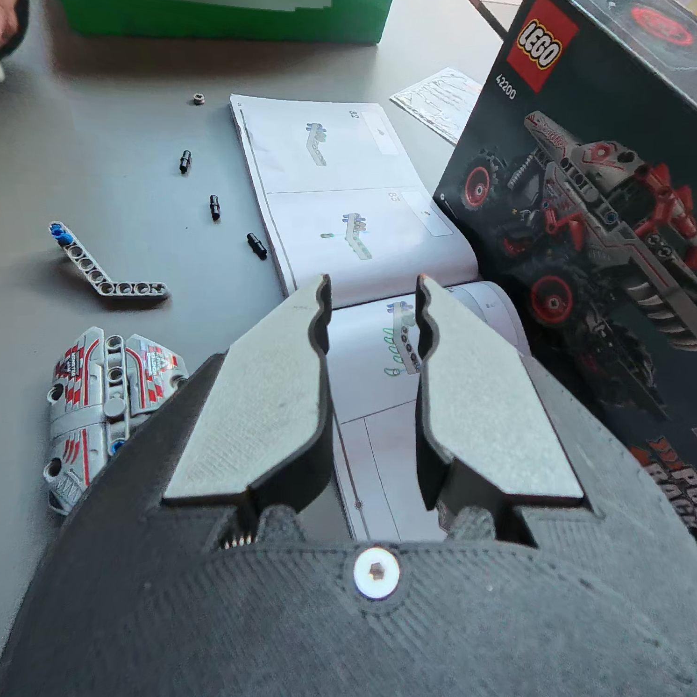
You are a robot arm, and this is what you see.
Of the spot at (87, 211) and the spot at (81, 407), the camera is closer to the spot at (81, 407).
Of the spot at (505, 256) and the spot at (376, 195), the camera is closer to the spot at (505, 256).
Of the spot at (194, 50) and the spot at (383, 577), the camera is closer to the spot at (383, 577).
